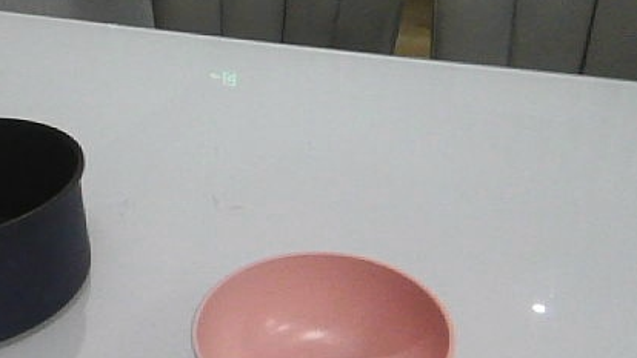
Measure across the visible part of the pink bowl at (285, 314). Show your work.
Actual span ≈ 13.1 cm
Edge pixels: (193, 332), (451, 335)
Span in pixels = √((451 − 193)² + (335 − 332)²) = 258 px
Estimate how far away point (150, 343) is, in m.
0.466
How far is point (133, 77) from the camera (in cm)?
85.8
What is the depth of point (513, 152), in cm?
68.6
